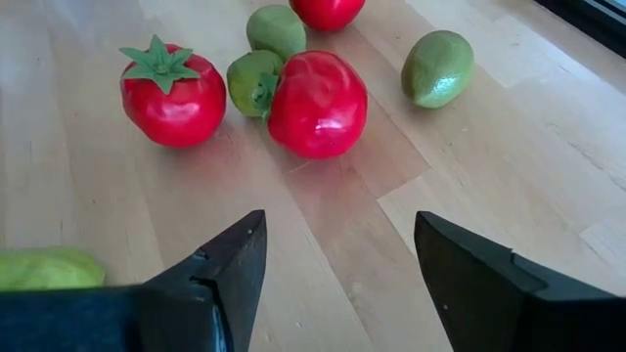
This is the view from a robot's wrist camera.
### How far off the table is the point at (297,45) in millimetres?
27

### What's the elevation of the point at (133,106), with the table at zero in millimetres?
51

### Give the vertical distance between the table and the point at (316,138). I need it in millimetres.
39

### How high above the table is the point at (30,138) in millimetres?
0

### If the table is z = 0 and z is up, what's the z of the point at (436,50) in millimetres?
39

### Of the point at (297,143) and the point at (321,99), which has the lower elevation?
point at (297,143)

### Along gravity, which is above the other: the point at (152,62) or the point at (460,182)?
point at (152,62)

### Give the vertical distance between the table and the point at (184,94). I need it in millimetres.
52

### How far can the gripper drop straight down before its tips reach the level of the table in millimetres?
91

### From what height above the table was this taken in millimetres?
195

